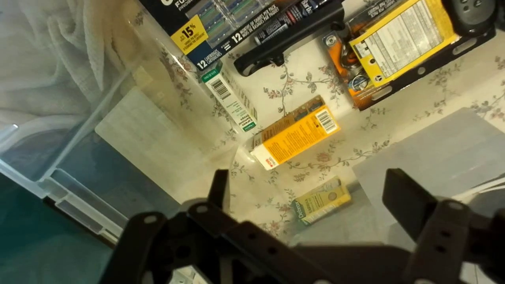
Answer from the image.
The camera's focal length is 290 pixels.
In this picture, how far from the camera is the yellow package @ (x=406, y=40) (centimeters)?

About 38.8 cm

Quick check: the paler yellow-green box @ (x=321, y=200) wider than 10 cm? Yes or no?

No

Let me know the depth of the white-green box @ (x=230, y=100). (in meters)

About 0.413 m

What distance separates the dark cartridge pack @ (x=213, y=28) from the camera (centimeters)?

About 38.9 cm

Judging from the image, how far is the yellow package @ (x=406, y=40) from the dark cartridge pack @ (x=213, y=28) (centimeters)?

About 26.0 cm

